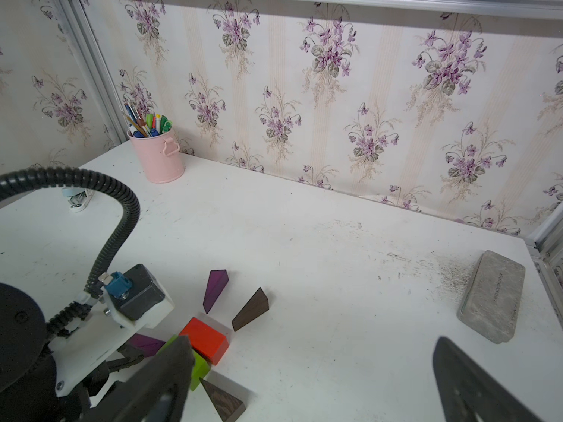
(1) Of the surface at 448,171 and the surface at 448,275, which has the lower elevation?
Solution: It's the surface at 448,275.
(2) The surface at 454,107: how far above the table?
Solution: It's 227 millimetres up.
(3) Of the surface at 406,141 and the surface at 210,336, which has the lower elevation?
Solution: The surface at 210,336 is lower.
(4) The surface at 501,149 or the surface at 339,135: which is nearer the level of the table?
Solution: It's the surface at 339,135.
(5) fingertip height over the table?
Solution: The drop is 284 millimetres.
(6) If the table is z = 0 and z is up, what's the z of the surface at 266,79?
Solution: Its height is 222 millimetres.
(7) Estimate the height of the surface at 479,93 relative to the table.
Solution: Its height is 258 millimetres.
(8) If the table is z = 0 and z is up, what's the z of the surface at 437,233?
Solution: Its height is 0 millimetres.
